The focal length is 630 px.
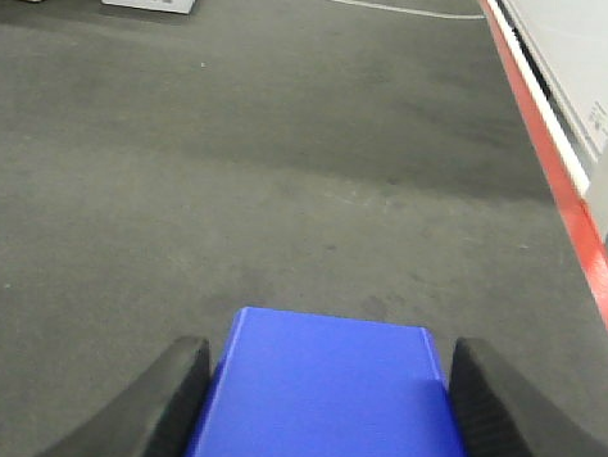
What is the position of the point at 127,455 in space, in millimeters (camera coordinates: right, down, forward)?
(-22, 28, 81)

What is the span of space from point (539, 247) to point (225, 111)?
15.82 inches

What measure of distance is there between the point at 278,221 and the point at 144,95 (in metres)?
0.307

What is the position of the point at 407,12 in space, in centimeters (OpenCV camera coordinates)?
(20.6, -43.3, 126.9)

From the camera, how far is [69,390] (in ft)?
1.334

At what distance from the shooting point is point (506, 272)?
559mm

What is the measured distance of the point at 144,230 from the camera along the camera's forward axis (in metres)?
0.556

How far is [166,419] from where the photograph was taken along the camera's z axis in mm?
91

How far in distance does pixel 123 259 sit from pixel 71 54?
1.542ft

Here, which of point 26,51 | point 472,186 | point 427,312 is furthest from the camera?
point 26,51

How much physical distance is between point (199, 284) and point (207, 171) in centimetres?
18.4

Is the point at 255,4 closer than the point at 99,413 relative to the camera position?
No

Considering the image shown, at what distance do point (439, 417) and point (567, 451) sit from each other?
1.04 inches

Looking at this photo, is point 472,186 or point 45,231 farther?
point 472,186

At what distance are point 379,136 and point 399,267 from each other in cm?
26.4

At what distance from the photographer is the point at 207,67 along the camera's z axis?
2.945 feet

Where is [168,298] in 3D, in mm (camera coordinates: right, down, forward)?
(-102, 53, 487)

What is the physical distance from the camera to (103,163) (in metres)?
0.644

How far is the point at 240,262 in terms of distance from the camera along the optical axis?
1.745 ft

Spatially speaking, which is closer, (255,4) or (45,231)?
(45,231)

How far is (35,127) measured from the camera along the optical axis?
2.262ft

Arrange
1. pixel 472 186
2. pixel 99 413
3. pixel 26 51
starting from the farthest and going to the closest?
pixel 26 51 > pixel 472 186 > pixel 99 413

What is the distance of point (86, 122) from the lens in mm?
715
